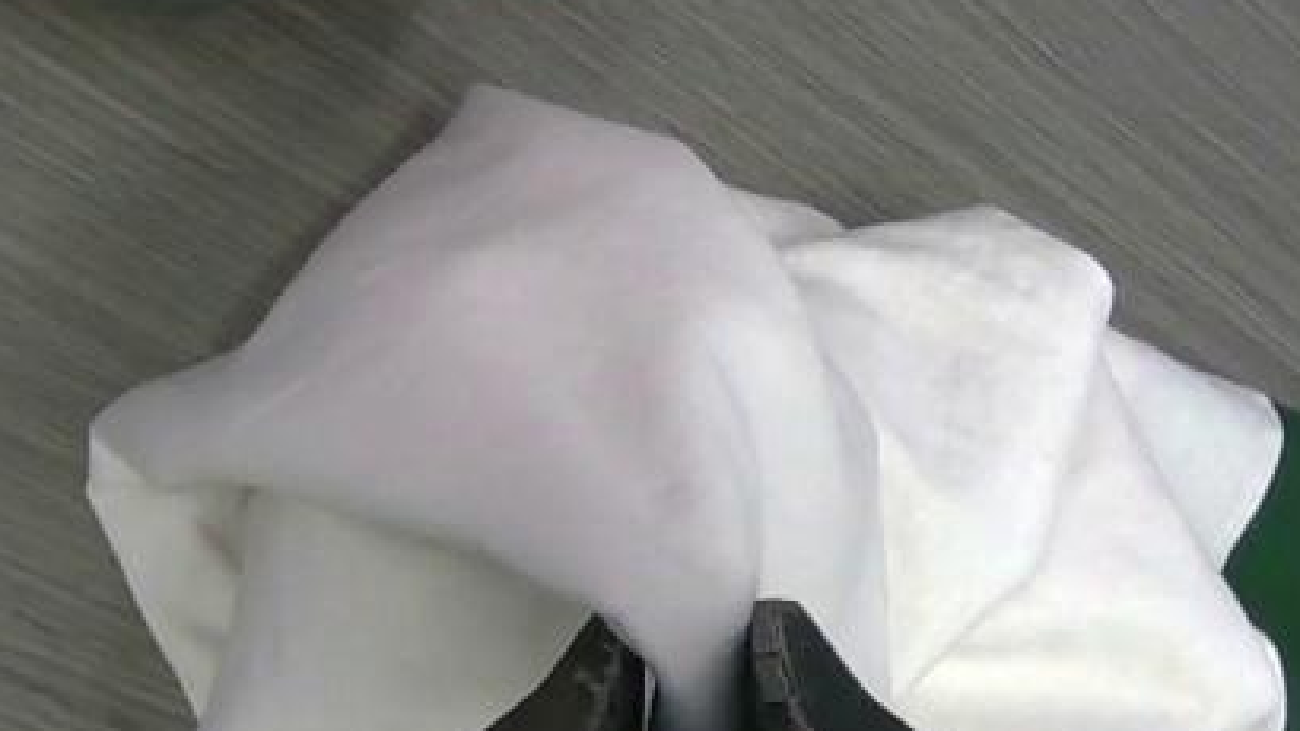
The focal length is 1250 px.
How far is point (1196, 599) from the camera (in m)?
0.293
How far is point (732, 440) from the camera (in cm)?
16.0
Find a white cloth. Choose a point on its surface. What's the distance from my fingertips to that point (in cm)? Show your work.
Where the fingertips would meet: at (705, 633), depth ~ 14.9 cm
White cloth: at (573, 379), depth ~ 15.7 cm
Ahead = object depth - fingertip depth = 15.7 - 14.9 = 0.8 cm
Right of the fingertips ~ -1.7 cm
Down from the fingertips ~ -3.1 cm
Distance = sqrt(ahead**2 + right**2 + down**2) = sqrt(0.8**2 + (-1.7)**2 + (-3.1)**2) = 3.6 cm
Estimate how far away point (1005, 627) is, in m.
0.273
